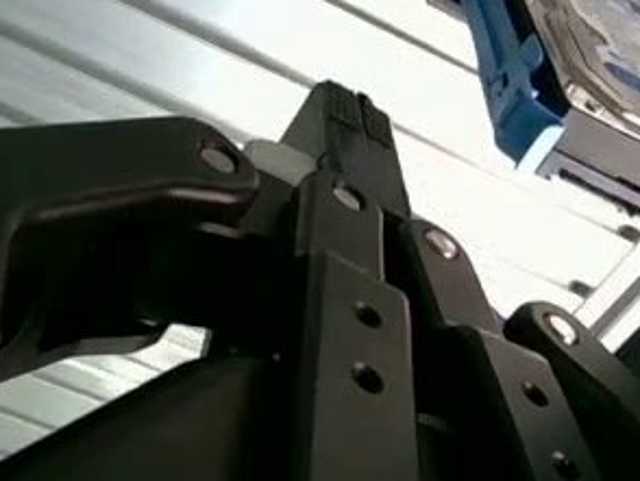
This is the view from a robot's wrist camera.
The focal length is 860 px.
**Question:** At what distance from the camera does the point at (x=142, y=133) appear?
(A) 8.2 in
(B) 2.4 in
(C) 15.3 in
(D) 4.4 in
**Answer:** D

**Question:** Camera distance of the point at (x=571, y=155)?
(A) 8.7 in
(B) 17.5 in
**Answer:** A

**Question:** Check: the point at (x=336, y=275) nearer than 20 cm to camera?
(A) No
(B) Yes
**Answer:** B

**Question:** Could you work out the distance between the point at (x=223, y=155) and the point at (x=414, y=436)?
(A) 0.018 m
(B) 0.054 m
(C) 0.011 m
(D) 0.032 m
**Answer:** B

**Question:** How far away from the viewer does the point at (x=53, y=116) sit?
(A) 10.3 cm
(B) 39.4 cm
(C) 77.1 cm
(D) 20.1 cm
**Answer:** B

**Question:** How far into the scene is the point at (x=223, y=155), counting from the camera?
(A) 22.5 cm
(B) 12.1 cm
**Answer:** B

